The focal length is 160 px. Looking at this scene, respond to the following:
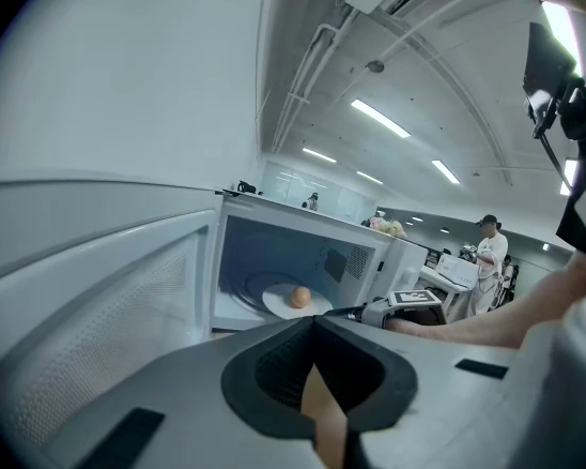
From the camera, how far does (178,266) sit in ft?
0.444

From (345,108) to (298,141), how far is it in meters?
2.268

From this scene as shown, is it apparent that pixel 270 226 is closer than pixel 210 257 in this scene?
No

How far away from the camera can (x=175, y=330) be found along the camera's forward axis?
0.138m

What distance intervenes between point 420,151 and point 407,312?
17.148 feet

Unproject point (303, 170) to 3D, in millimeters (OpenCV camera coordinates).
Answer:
(326, -2207, 5371)

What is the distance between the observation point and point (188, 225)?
12.3 centimetres

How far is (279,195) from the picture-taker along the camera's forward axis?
18.272 feet

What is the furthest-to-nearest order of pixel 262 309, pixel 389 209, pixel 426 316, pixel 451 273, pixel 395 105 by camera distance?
1. pixel 389 209
2. pixel 395 105
3. pixel 451 273
4. pixel 262 309
5. pixel 426 316

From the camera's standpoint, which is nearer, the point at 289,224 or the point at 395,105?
the point at 289,224

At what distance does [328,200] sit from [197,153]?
16.896 ft

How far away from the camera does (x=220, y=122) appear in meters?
0.942

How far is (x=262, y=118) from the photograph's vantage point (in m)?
2.724

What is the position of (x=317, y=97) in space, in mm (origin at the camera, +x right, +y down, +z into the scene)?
(485, -3188, 3097)

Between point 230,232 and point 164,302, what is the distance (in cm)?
35.6

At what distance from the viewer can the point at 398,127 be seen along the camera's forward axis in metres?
2.110

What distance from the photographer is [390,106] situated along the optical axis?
2.475m

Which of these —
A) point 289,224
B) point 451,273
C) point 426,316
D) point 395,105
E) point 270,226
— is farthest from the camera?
point 395,105

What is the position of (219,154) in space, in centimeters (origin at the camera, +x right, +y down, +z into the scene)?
(-59.2, -63.5, 118.0)

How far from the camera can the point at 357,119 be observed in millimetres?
3335

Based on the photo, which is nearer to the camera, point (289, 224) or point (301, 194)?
point (289, 224)

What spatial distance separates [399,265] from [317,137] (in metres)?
5.801

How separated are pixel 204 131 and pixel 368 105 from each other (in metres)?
2.434
